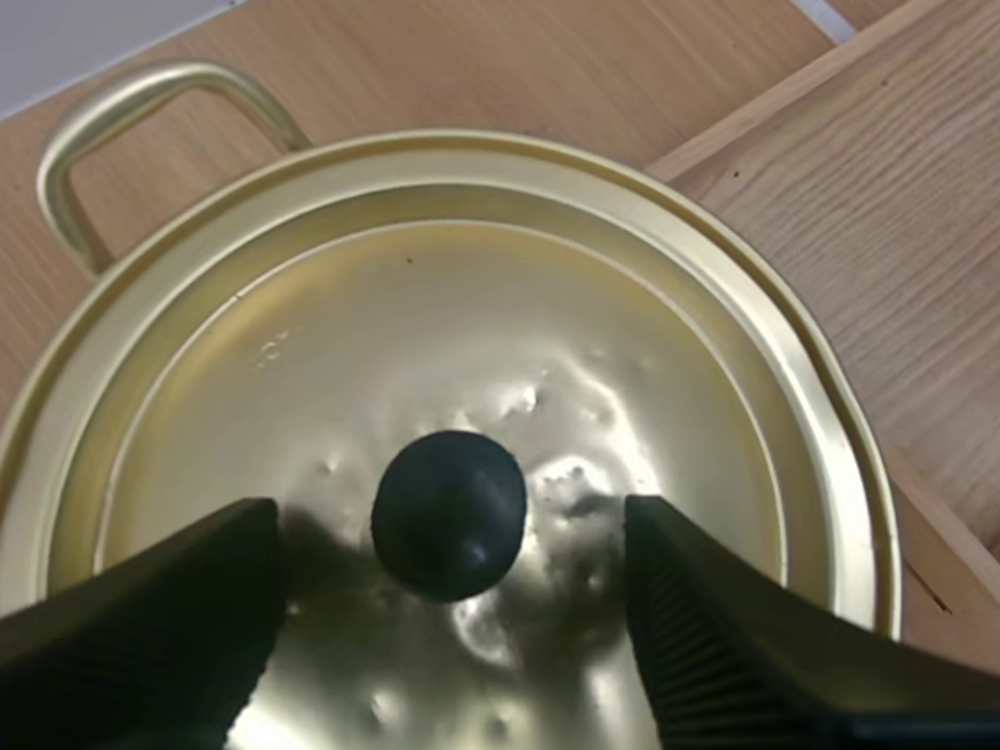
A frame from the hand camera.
What depth would a depth sensor at the camera report for the round black knob?
1. 0.103 m
2. 0.216 m
-> 1
the round black knob, width
-> 0.023 m
